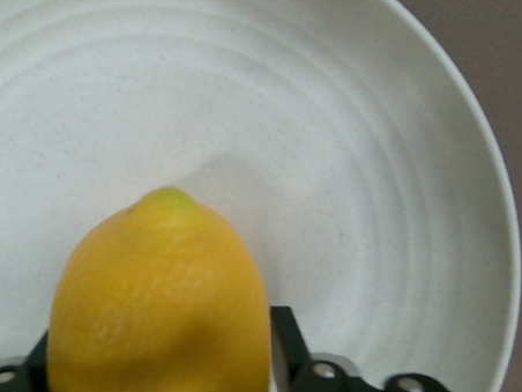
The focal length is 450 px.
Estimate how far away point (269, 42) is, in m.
0.14
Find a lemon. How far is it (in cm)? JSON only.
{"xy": [158, 349], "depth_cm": 10.1}
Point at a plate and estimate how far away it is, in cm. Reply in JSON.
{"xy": [119, 50], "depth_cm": 14.8}
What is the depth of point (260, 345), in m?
0.12
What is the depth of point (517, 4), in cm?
14.7
